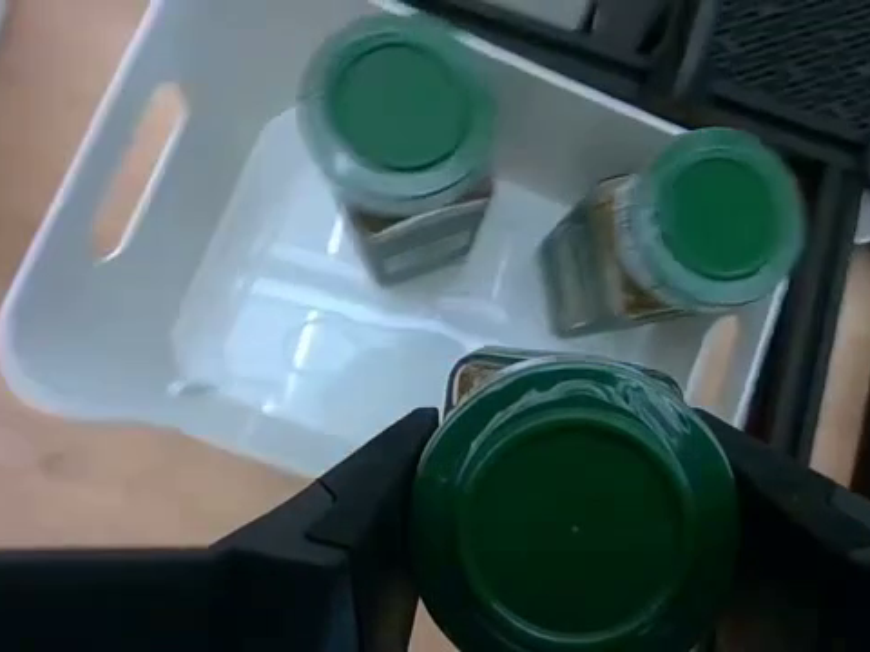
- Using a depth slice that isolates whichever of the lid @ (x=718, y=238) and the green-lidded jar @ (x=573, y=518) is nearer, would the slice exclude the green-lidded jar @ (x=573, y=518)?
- No
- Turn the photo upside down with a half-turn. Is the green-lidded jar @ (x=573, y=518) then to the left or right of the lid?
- Right
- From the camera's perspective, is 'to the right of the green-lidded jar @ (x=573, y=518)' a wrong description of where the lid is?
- No
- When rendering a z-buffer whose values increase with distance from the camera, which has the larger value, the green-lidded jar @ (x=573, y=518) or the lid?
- The lid
